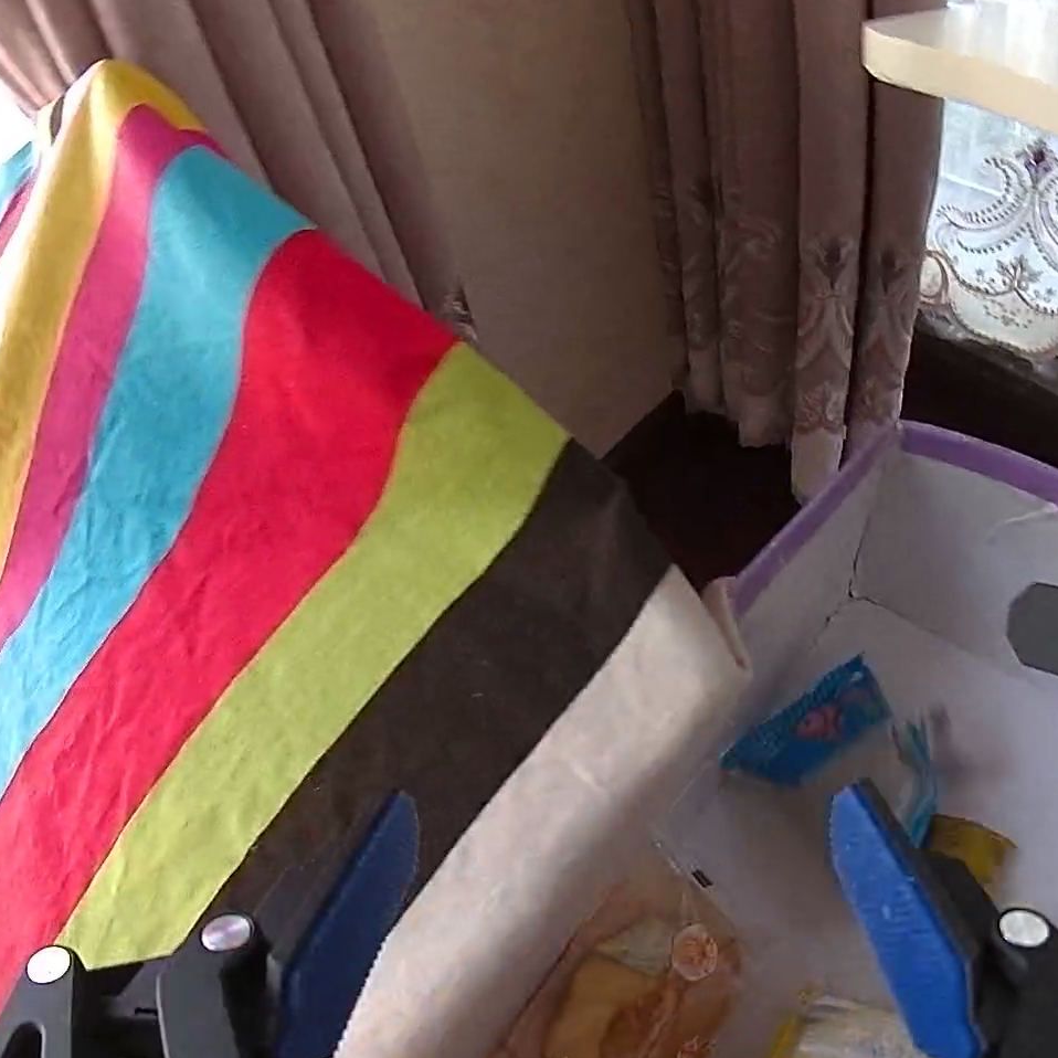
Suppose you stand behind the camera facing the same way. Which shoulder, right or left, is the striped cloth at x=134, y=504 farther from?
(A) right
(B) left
A

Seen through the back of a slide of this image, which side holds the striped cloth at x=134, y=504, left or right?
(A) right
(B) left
A

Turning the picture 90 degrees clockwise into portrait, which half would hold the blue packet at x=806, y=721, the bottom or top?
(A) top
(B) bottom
B

